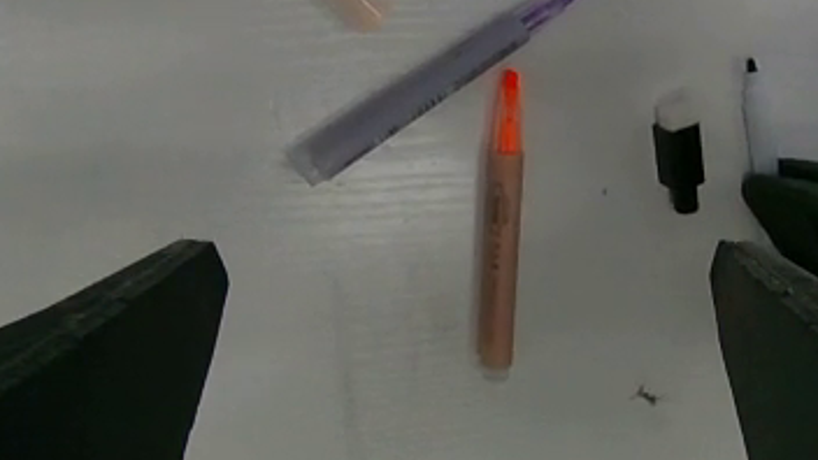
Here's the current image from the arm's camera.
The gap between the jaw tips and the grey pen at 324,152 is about 13.2cm.
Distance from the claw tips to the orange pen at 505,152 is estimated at 14.3cm.
